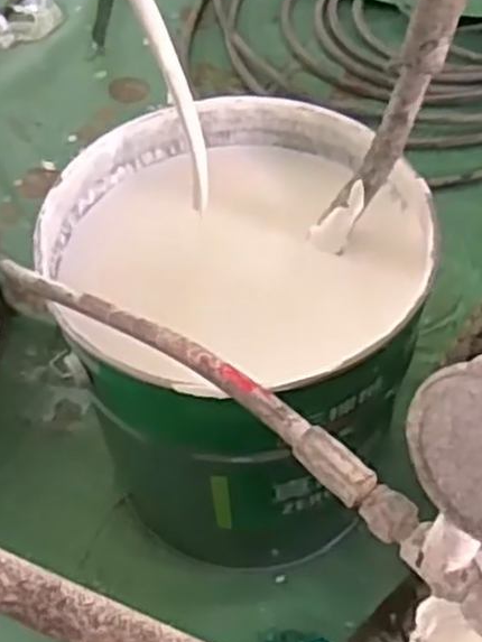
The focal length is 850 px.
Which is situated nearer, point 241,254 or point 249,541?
point 241,254

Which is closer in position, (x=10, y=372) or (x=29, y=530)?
(x=29, y=530)

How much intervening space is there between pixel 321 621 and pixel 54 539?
0.26 metres

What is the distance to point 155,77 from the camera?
1.25 m

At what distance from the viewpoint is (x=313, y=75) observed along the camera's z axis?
3.941ft

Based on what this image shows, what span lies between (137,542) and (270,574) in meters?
0.13

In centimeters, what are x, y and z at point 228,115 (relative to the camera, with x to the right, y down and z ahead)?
(-1.1, -17.5, 71.9)

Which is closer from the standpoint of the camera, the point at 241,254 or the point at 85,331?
the point at 85,331

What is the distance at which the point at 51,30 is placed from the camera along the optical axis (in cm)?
129.6

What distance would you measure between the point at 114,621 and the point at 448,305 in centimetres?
84.6

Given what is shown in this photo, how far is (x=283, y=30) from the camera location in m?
1.29

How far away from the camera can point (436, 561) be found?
12.92 inches

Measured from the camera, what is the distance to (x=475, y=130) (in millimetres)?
1128

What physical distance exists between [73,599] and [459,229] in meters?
0.95

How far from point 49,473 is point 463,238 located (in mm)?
560

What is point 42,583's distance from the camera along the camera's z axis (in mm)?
159

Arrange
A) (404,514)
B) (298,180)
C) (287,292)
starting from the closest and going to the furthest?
(404,514), (287,292), (298,180)

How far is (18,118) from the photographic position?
1.19 m

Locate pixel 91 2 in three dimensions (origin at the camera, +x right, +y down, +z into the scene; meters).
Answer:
(-0.234, -0.498, 1.320)

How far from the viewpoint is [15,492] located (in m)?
0.85

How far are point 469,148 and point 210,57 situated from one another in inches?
16.43

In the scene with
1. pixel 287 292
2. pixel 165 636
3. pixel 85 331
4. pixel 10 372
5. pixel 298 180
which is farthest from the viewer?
pixel 10 372

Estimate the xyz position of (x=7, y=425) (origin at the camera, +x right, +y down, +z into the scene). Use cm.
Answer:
(-25.1, 11.2, 90.8)
